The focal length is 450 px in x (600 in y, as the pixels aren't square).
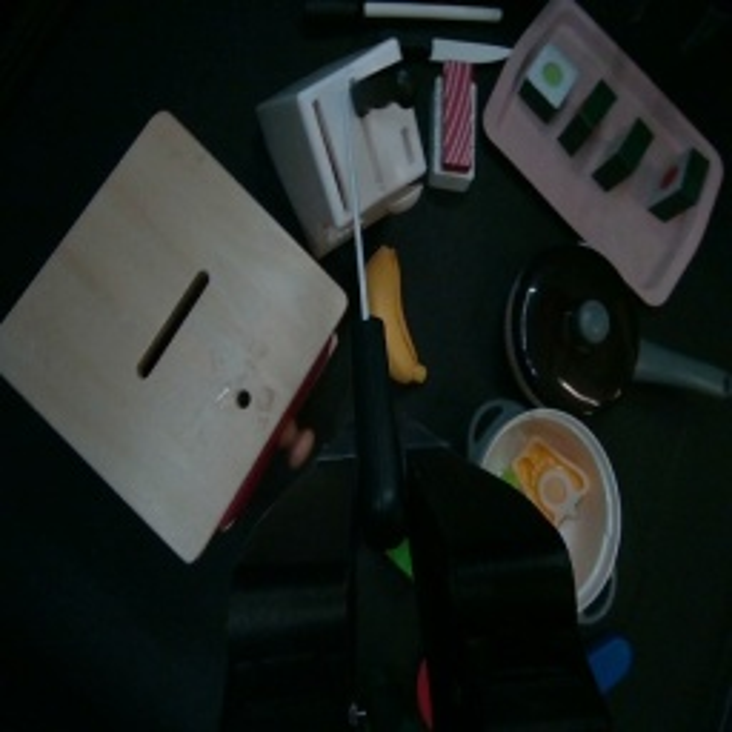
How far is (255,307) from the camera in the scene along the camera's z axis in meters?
0.266

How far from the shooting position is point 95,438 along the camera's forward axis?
0.247 m

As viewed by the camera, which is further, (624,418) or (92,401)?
(624,418)

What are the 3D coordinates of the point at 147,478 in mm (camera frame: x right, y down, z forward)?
(-122, 46, 248)

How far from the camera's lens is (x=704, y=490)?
0.408 metres

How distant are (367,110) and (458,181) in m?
0.160

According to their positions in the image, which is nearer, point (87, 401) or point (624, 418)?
point (87, 401)

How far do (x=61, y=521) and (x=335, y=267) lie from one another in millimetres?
265

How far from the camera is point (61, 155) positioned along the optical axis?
1.216ft

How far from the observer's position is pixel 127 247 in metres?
0.261

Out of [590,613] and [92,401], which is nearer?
[92,401]

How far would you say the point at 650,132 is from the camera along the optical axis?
1.341 ft

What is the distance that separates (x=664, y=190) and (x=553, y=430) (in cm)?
21.7

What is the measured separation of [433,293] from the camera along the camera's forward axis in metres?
0.398

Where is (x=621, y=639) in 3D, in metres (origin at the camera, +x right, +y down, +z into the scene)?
(0.214, 0.170, 0.372)

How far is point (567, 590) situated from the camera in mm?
73

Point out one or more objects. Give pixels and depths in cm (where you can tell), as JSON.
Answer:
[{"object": "holder", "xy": [144, 358], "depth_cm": 25.8}, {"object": "cleaver", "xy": [373, 430]}, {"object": "white box", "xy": [341, 144]}, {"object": "banana", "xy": [396, 315], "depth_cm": 36.3}]

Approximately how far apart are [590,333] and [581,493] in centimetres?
9.6
